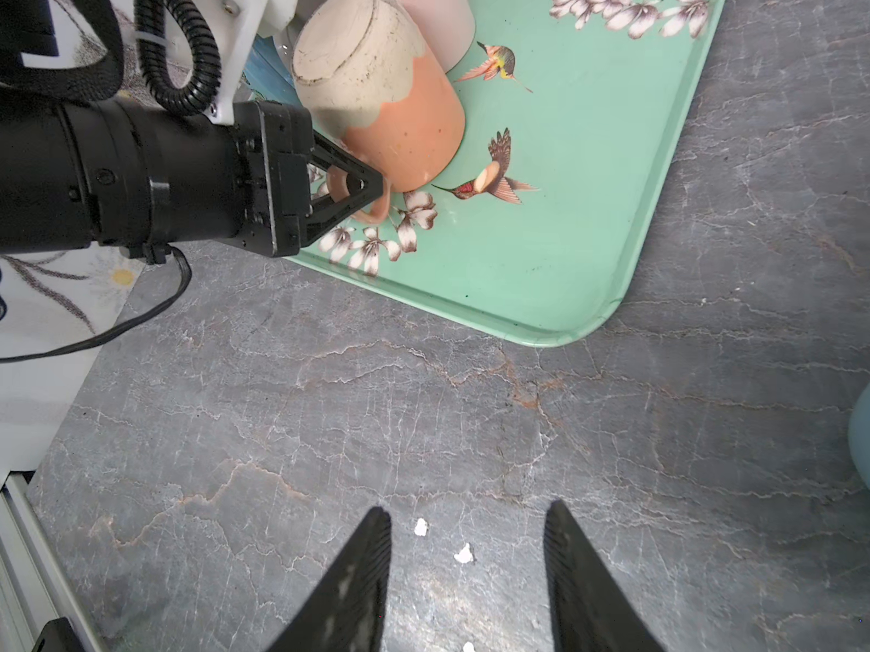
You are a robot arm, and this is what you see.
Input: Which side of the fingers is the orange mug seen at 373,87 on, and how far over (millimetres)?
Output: Left: 52 mm
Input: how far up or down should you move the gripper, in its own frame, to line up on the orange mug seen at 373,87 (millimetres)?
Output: Up: 101 mm
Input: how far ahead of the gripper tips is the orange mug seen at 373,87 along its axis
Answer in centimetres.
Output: Approximately 20.0 cm
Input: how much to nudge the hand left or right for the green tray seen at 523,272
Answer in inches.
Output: Right: 1.6 in
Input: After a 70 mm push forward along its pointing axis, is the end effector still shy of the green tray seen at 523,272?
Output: Yes
